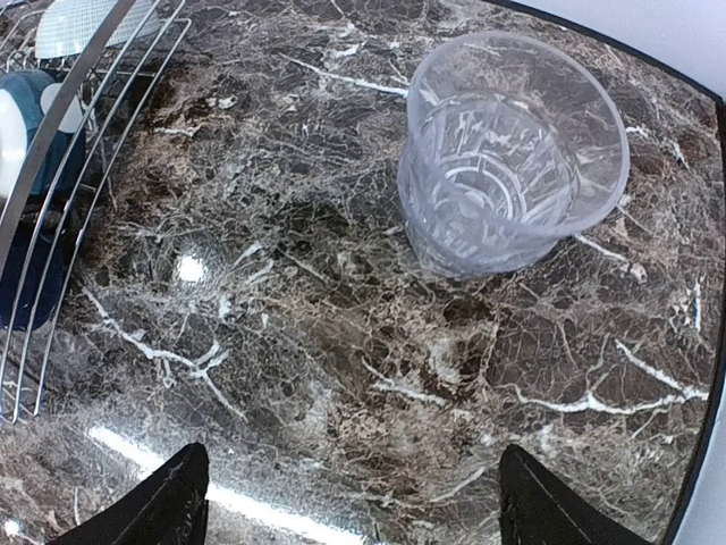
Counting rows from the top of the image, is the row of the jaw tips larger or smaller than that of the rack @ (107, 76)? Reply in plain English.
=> The row number is larger for the jaw tips.
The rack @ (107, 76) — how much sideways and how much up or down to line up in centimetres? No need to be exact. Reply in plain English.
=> 17 centimeters to the left and 12 centimeters up, then it's aligned.
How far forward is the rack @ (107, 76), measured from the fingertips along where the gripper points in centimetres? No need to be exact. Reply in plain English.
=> About 18 centimeters.
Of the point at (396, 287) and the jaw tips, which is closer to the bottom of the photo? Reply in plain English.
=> The jaw tips are closer to the bottom edge than the point at (396, 287).
